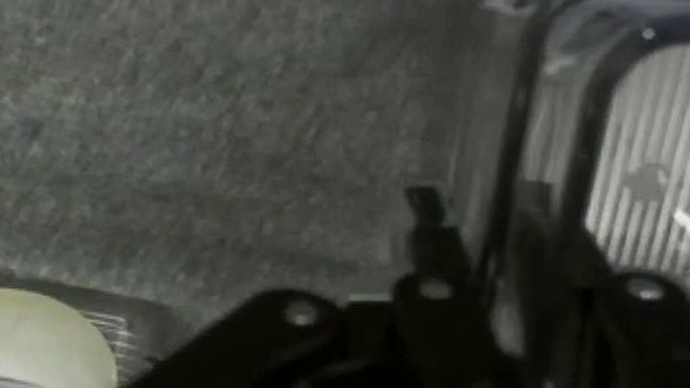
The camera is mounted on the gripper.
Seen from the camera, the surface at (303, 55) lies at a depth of 0.21 m.
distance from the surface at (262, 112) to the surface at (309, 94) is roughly 0.01 m
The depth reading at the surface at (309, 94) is 0.21 m.
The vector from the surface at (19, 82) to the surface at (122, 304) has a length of 0.06 m.
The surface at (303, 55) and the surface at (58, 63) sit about 0.05 m from each other.
